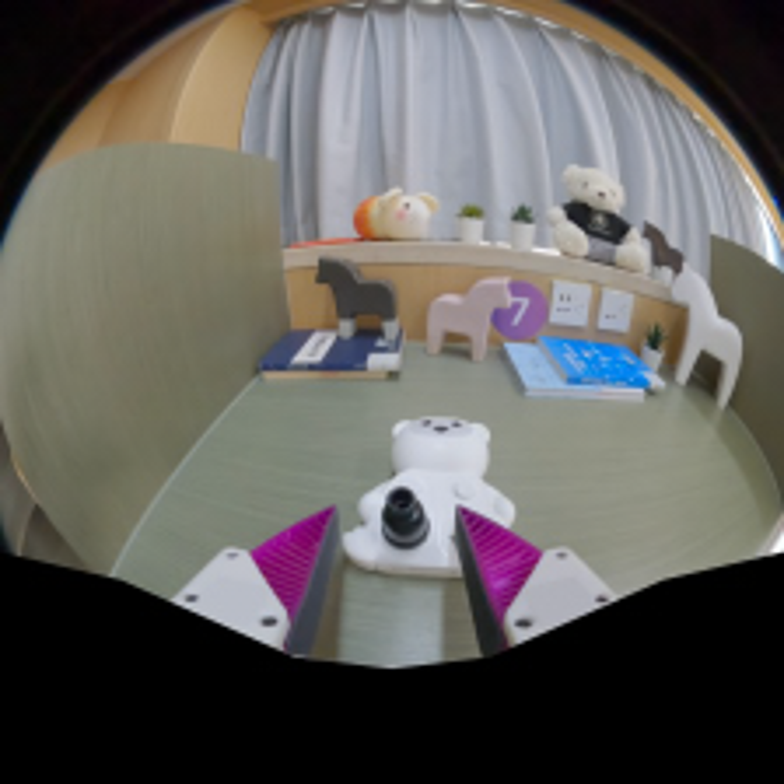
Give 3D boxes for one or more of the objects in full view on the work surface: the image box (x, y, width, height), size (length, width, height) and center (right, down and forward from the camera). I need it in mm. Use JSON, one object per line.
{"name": "white bear figurine", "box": [343, 416, 171, 162], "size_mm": [126, 118, 82], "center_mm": [34, 77, 228]}

